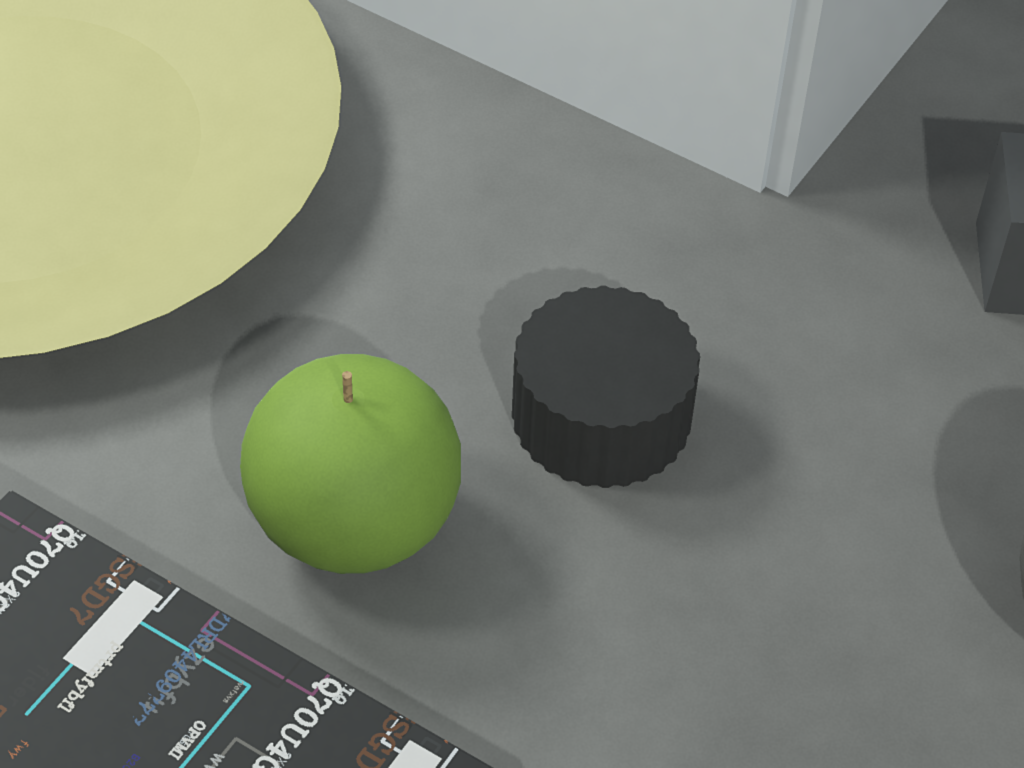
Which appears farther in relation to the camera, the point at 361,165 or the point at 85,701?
the point at 361,165

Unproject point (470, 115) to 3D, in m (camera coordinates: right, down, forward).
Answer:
(-0.014, -0.090, 0.711)

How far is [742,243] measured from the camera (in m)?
0.677

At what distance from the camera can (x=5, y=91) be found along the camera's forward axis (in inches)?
27.82

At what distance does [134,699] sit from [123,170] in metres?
0.214

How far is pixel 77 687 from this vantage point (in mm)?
535

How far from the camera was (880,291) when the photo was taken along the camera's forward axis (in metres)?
0.665

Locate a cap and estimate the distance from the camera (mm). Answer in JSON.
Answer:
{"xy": [604, 386], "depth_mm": 601}

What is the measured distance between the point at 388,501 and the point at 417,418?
0.024m

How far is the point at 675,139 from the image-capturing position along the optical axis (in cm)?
69.8

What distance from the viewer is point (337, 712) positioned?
53.2cm

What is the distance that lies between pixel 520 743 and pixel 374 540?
0.066 metres

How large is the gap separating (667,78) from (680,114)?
0.046ft

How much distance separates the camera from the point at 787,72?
654 mm

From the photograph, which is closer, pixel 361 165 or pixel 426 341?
pixel 426 341

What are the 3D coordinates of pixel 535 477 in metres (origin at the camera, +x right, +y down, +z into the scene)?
(0.007, 0.027, 0.615)

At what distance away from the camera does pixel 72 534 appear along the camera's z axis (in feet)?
1.852

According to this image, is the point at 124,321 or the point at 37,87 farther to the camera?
the point at 37,87
